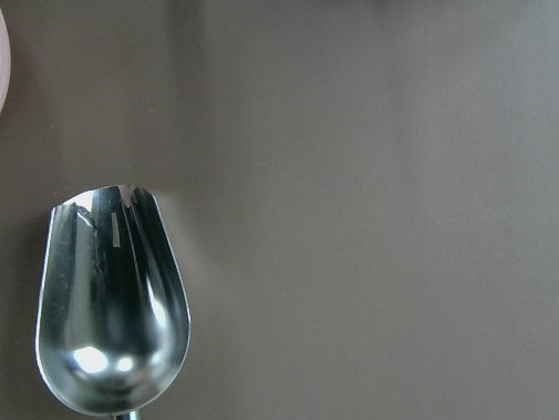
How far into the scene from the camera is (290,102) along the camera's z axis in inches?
14.31

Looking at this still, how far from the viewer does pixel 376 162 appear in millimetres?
361

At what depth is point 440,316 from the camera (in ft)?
1.182

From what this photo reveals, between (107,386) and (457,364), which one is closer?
(107,386)

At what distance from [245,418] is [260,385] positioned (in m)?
0.025

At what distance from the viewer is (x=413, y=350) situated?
1.185ft

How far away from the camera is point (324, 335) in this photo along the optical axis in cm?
36.4

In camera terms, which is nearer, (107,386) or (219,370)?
(107,386)

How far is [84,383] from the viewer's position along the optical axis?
0.335m

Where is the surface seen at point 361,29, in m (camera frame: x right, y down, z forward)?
(0.059, -0.130, 0.361)

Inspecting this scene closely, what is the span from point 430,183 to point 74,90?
26.1 cm

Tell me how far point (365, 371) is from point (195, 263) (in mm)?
143

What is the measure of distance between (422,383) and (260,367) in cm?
11.5

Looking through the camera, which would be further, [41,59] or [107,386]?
[41,59]

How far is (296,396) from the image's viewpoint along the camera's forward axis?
1.196 ft

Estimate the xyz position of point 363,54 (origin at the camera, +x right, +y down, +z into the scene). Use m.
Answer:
(0.060, -0.111, 0.361)

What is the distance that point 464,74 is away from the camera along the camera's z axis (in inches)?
14.10

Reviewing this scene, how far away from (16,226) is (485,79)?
0.349m

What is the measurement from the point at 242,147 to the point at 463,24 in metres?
0.182

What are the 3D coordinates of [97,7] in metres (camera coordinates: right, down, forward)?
(-0.130, -0.145, 0.368)

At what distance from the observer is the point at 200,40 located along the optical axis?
36.6 centimetres
